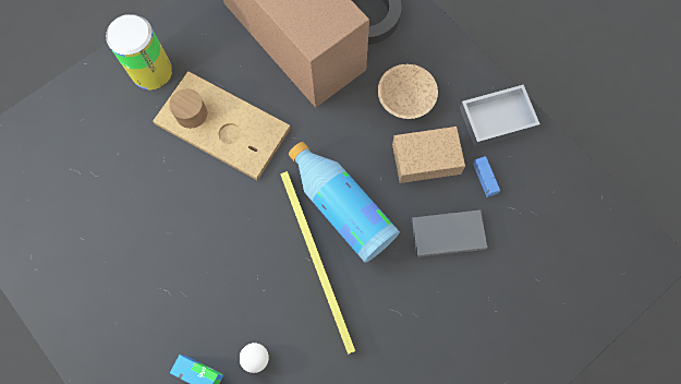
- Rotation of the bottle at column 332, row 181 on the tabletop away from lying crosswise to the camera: 50 degrees
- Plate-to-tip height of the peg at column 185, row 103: 1.5 inches
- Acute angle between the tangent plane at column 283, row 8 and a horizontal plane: 0 degrees
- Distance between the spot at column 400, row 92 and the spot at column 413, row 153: 4.9 inches
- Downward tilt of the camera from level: 73 degrees
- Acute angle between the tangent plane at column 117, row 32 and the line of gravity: 90 degrees
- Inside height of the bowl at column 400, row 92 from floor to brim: 1.1 inches
